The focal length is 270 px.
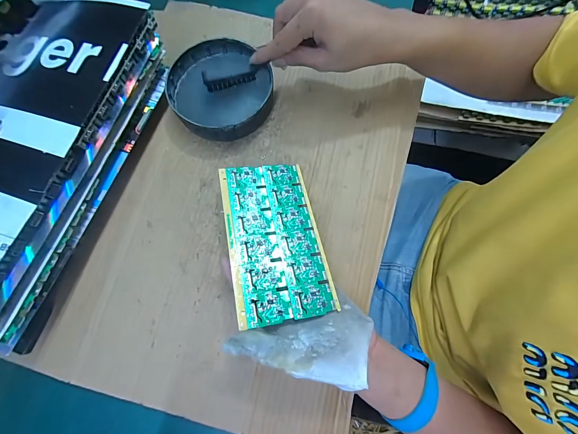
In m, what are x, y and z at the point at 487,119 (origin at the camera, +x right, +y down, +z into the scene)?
(0.460, -0.224, 0.642)

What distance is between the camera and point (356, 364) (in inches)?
8.96

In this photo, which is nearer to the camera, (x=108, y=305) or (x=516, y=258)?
(x=516, y=258)

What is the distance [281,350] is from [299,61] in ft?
1.00

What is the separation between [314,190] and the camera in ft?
1.09

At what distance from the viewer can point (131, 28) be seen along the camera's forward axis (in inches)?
12.04

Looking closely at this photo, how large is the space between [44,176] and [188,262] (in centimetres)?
15.9

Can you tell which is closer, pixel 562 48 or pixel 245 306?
pixel 245 306

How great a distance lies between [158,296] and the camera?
30.3cm

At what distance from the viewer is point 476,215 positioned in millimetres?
339

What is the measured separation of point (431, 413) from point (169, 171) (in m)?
0.38

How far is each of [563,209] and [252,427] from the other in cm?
33.9

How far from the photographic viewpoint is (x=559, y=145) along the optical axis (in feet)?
0.85

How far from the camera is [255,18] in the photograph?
416mm

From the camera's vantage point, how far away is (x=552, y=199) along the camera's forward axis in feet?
0.79

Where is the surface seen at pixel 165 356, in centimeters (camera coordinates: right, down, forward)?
(-13.1, 15.0, 28.3)

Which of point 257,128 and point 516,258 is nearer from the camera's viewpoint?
point 516,258

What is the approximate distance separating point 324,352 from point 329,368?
12 millimetres

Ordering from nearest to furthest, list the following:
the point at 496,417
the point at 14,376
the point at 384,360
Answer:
1. the point at 384,360
2. the point at 496,417
3. the point at 14,376

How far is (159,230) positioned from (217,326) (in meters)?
0.13

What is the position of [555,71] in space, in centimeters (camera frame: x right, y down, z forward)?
(29.0, -15.8, 30.5)

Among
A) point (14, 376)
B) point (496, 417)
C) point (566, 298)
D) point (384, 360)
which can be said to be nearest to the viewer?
point (566, 298)

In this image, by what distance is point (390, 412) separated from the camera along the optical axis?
251 millimetres
